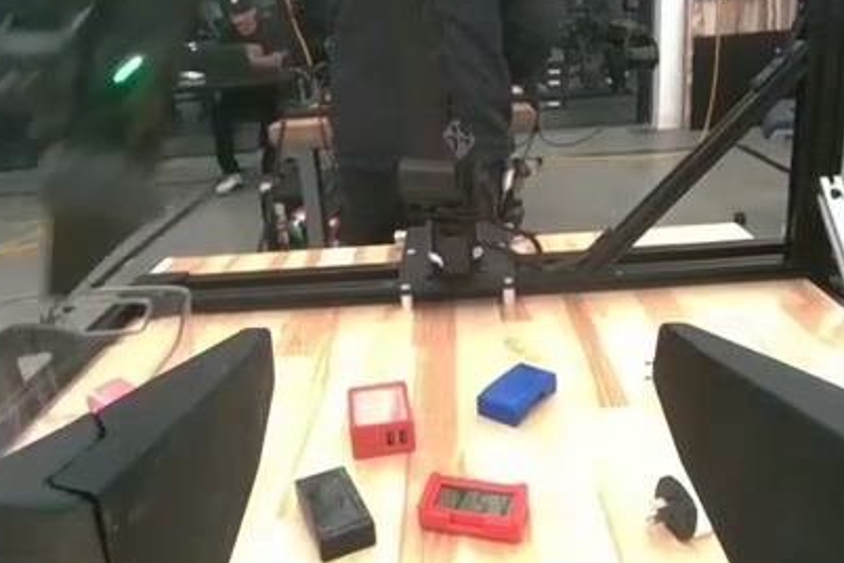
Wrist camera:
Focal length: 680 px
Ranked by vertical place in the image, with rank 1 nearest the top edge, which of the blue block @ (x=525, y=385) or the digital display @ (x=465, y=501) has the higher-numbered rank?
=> the digital display
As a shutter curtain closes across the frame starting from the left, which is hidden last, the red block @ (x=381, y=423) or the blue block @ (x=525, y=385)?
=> the blue block
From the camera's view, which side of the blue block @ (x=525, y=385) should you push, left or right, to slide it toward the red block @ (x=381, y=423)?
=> right
